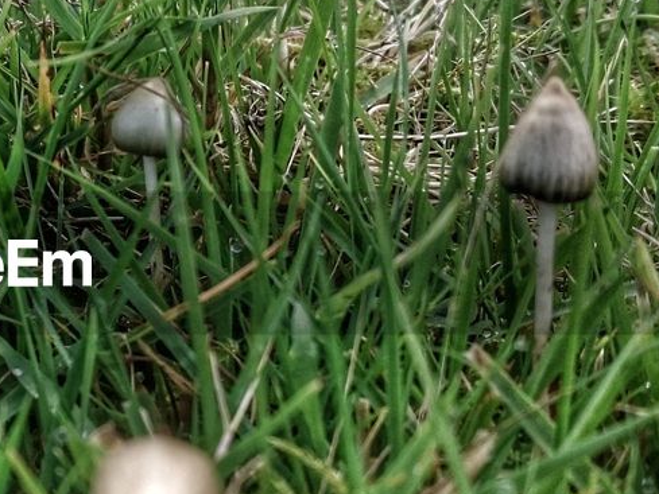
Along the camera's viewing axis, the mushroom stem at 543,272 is 209 millimetres out.
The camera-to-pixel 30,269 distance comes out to 230 millimetres.
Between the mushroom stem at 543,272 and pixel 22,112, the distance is 67 millimetres.
